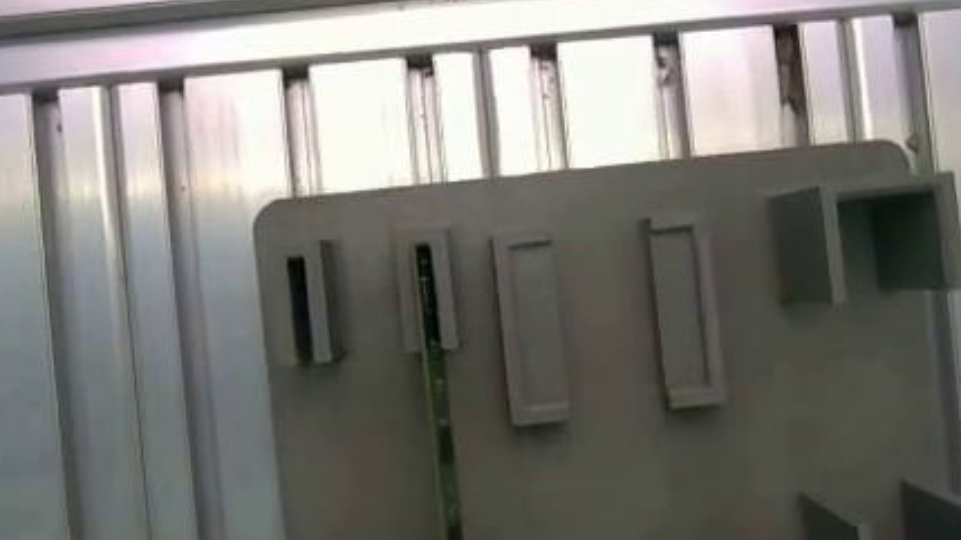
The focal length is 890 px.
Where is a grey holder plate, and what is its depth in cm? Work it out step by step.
Pixel: (648, 402)
Edges: (285, 503), (945, 435)
Apparent size = √((945 - 285)² + (503 - 435)²) = 663 px
Actual size ≈ 20.7 cm
Distance from the camera = focal length × actual size / apparent size = 890 × 20.7 / 663 = 27.8 cm
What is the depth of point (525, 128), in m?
0.285
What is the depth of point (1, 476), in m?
0.278
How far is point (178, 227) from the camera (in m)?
0.284
